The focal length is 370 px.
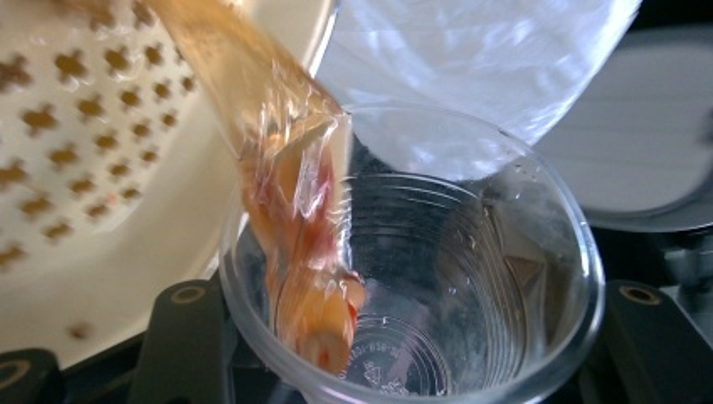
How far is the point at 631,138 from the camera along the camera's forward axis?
310 mm

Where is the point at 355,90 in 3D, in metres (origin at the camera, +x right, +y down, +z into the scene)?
(0.000, -0.075, 0.245)

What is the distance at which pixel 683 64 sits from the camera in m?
0.31

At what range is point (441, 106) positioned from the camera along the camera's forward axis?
225 millimetres

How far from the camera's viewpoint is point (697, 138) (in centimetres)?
28.3

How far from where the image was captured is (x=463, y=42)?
195 mm

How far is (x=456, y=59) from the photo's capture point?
7.94 inches

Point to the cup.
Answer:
(471, 253)

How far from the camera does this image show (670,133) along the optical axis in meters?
0.29

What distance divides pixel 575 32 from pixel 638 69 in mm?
219

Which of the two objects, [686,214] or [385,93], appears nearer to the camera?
[385,93]

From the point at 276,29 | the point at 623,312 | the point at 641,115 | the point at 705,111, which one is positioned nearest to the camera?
the point at 623,312

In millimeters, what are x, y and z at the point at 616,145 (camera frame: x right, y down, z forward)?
(226, -49, 315)

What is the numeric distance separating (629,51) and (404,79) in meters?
0.27

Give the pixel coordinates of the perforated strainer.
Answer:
[84,127]

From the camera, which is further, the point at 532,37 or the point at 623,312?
the point at 532,37

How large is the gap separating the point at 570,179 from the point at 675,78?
11.8 centimetres

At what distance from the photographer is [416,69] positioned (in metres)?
0.21

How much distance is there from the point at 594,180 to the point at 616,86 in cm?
9.8
